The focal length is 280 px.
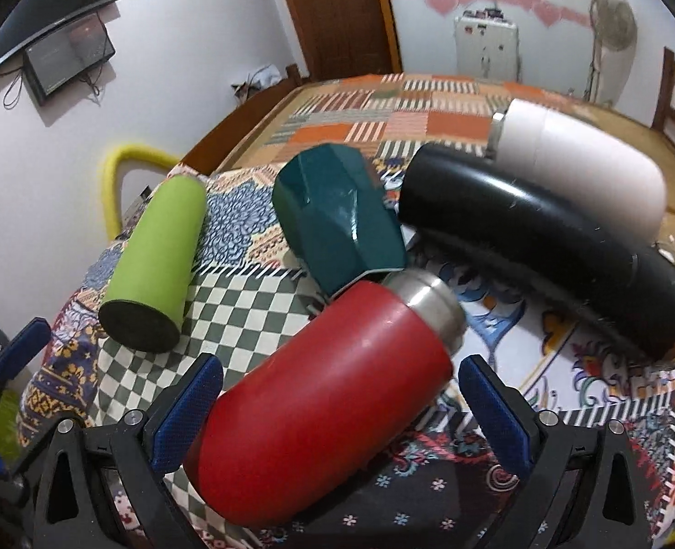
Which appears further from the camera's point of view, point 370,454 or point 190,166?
point 190,166

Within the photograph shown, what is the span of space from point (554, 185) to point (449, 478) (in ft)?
0.568

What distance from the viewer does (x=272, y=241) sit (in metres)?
0.229

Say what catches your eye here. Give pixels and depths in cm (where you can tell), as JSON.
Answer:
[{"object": "red flask", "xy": [330, 388], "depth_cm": 8.8}, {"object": "black flask", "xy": [545, 251], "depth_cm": 11.0}, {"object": "green cup", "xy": [153, 256], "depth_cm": 17.3}, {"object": "white flask", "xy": [581, 160]}, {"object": "teal faceted cup", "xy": [339, 224], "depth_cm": 13.3}]

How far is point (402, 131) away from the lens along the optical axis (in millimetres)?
658

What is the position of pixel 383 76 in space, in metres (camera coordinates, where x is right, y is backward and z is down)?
(0.198, -1.009, -0.867)

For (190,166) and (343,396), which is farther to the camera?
(190,166)

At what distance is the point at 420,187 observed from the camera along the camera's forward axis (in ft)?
0.476

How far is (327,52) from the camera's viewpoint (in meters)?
2.031

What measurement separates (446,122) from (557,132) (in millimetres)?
652

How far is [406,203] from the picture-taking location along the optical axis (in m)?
0.154

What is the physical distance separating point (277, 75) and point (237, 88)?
11.20 inches

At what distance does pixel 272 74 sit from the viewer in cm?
151.0

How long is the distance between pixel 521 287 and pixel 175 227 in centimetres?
25.4

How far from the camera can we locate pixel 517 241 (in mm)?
119

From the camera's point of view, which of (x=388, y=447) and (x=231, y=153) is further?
(x=231, y=153)

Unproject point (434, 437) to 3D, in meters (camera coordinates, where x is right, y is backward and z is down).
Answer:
(0.047, -0.114, 0.078)

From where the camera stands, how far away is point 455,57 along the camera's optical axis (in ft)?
4.452
